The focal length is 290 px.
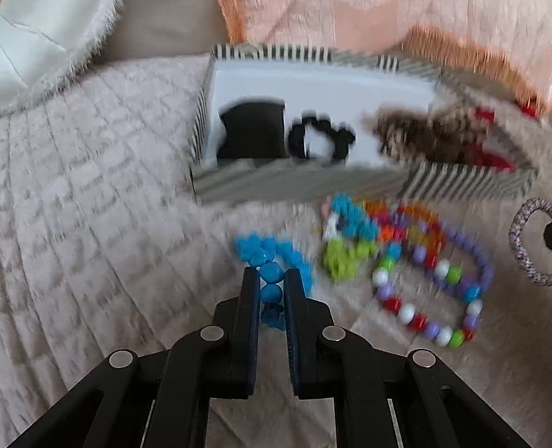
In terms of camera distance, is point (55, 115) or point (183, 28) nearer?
point (55, 115)

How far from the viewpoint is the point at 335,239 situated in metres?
0.176

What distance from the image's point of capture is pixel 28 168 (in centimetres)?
20.8

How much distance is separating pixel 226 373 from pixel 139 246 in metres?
0.129

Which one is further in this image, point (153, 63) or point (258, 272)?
point (153, 63)

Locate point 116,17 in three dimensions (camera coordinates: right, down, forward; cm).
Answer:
(-21.8, -27.9, 28.4)

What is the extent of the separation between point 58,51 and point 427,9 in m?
0.543

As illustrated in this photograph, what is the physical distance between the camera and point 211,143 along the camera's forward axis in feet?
0.770

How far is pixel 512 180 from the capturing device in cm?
20.8

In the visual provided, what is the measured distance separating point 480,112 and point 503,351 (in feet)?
0.830

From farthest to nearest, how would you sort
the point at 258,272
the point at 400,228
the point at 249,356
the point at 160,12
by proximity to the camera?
the point at 160,12, the point at 400,228, the point at 258,272, the point at 249,356

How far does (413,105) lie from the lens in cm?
31.8

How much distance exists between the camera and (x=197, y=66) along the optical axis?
1.181 ft

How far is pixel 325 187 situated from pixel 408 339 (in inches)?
4.29

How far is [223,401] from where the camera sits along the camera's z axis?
11.8cm

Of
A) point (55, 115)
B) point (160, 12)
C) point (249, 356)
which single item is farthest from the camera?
point (160, 12)

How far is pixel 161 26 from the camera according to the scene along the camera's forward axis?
1.273ft

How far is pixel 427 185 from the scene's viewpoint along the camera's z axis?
201 mm

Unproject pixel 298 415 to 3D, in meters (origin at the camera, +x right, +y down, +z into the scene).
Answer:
(0.011, 0.090, 0.116)

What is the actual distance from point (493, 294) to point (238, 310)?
183 mm

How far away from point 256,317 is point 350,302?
3.36 inches

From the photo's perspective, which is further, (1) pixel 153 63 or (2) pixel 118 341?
(1) pixel 153 63

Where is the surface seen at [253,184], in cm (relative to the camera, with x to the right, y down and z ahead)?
(-1.4, -2.5, 18.3)
